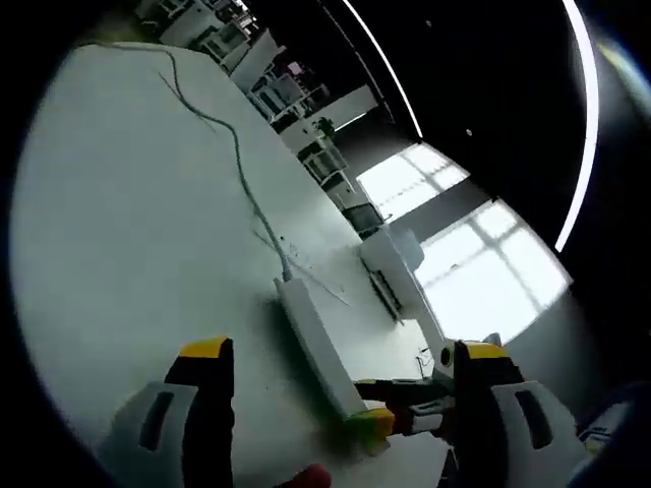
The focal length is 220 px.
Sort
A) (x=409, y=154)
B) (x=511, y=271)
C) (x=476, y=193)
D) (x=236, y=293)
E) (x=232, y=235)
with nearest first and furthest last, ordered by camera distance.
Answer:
(x=236, y=293) → (x=232, y=235) → (x=511, y=271) → (x=476, y=193) → (x=409, y=154)

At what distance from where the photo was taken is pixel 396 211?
140.82 inches

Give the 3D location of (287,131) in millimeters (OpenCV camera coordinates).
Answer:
(-725, -1532, 2579)

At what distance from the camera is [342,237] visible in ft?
2.58

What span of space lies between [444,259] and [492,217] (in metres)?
1.02

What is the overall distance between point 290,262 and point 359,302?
28.3 cm

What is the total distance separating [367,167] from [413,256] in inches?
159.84

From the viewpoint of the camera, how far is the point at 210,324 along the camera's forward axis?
0.464 feet

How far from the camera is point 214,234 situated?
203 millimetres

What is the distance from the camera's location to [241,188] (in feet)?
1.01

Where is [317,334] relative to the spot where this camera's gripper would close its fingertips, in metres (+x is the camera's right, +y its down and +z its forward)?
(-0.020, 0.043, 0.079)

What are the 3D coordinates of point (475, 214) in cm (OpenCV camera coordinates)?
(200.2, -43.6, 268.8)

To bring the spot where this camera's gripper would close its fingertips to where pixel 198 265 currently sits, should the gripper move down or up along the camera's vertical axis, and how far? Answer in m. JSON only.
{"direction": "up", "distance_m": 0.030}

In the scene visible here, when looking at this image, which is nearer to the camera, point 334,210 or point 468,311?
point 334,210

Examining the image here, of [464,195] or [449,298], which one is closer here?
[449,298]

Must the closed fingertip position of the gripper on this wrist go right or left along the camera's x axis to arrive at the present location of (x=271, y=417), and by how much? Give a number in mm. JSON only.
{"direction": "left", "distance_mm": 57}

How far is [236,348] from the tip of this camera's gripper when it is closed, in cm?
9.9

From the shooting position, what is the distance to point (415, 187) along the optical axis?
366.1 centimetres

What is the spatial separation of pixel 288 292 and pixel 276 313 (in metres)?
0.04

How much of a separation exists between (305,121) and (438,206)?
93.87 inches

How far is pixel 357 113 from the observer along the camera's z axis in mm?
4889

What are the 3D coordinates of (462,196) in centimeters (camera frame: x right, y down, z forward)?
(194.6, -74.5, 295.5)

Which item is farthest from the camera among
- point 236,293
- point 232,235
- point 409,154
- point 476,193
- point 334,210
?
point 409,154

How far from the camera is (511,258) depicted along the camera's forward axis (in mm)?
2054

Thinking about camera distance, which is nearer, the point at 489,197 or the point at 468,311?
the point at 468,311

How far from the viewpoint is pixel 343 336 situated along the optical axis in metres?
0.35

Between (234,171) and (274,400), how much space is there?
1.079 feet
